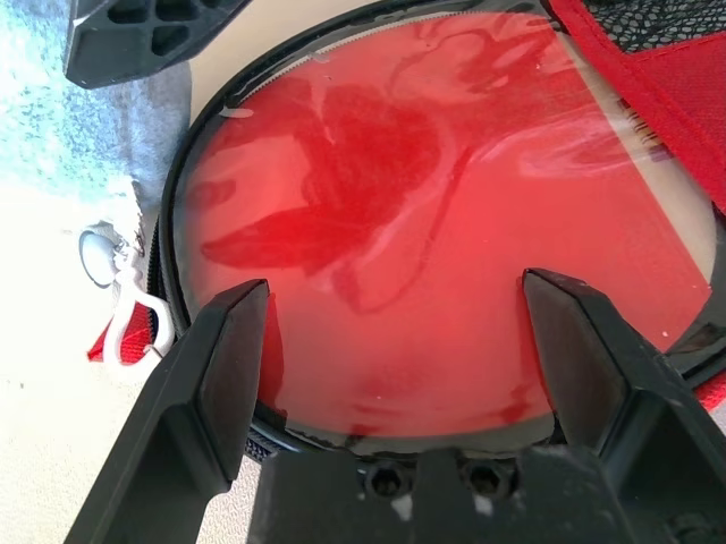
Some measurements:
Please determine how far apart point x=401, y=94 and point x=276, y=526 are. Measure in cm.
16.9 cm
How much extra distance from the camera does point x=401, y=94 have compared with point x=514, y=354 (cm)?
6.3 cm
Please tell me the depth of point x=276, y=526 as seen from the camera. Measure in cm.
5.6 cm
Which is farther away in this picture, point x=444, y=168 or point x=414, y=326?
point x=444, y=168
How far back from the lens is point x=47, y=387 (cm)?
16.6 cm
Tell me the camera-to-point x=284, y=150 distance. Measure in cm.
17.7 cm
